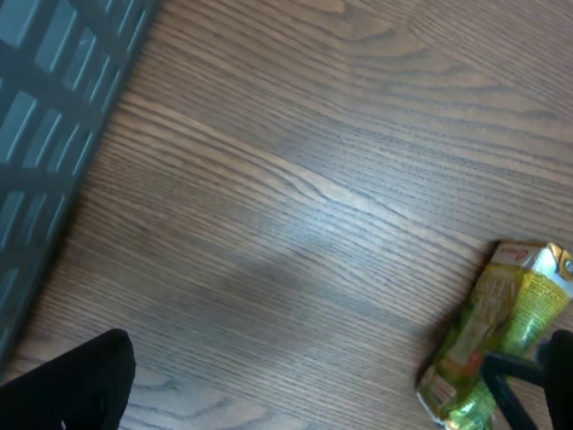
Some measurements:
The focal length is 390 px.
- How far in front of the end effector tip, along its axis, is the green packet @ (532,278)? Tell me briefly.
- Roughly 13 cm ahead of the tips.
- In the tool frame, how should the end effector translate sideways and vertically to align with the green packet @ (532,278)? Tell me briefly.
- Go 12 cm to the right and 7 cm down.
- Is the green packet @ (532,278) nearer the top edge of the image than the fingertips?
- Yes.
